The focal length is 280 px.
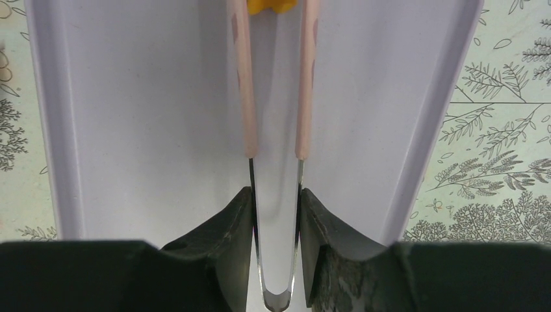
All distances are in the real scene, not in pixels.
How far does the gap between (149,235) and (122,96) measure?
0.091 m

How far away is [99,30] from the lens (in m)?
0.141

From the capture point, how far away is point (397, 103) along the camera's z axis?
17.5 cm

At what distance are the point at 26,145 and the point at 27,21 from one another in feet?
0.217

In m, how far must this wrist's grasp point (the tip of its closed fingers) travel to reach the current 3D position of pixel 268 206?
0.041

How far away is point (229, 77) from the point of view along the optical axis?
15.7cm

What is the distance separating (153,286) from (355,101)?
157 mm

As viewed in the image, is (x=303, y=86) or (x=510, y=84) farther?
(x=510, y=84)

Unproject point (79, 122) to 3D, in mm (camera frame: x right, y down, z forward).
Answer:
(-110, -20, 154)

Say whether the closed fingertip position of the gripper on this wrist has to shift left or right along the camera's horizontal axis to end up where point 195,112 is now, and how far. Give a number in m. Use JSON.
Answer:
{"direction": "left", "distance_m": 0.046}

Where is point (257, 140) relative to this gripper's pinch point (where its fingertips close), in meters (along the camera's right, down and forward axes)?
(-0.012, -0.030, 0.021)

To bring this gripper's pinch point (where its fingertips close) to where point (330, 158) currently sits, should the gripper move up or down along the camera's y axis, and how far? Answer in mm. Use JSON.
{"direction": "up", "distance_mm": 19}

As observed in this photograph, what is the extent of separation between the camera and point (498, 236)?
9.12 inches

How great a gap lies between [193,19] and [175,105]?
4.6 cm

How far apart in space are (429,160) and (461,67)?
57 mm

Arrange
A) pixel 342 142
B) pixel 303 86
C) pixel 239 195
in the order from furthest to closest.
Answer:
pixel 342 142 > pixel 303 86 > pixel 239 195

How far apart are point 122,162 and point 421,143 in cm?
18.7

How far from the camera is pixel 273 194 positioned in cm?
18.6

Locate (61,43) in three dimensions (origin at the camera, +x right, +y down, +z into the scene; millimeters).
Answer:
(-109, -59, 140)

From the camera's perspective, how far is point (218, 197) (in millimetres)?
182

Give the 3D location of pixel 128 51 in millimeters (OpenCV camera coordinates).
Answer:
(-78, -57, 145)

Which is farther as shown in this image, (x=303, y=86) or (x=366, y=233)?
(x=366, y=233)

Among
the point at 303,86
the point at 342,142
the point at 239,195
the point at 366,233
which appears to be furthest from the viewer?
the point at 366,233

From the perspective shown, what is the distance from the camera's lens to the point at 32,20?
0.444ft

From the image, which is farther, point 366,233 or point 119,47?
point 366,233

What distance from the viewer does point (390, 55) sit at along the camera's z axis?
0.164 m

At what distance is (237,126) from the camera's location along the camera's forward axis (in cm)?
16.7
